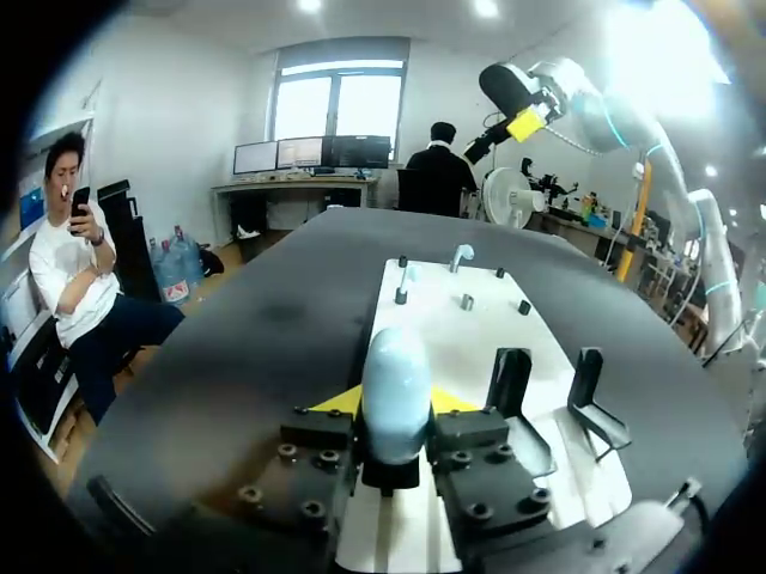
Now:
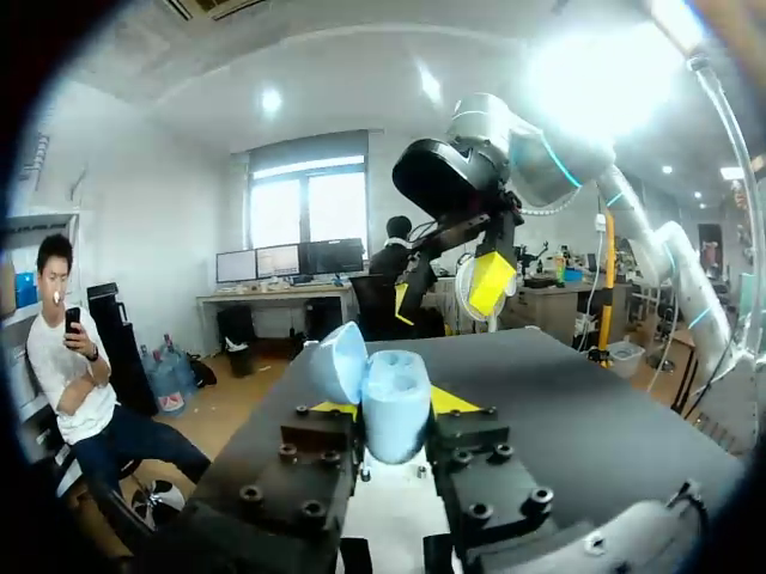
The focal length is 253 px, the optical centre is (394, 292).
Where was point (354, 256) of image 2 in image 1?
[381, 153]
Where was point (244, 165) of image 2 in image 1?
[273, 62]
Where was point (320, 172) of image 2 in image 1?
[354, 72]
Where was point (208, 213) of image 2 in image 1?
[230, 107]
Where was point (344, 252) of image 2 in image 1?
[370, 148]
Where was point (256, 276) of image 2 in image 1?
[276, 167]
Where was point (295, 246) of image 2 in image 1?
[319, 139]
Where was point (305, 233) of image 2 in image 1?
[331, 128]
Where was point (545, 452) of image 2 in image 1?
[585, 324]
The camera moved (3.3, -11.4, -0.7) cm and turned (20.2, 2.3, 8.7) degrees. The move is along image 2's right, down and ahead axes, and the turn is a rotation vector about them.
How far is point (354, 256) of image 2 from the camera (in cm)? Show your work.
Match in image 1: (381, 153)
Lens distortion: too large to triangulate
Depth by eye ≈ 250.4 cm
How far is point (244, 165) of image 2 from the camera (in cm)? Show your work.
Match in image 1: (273, 62)
Lens distortion: too large to triangulate
Depth by eye ≈ 261.5 cm
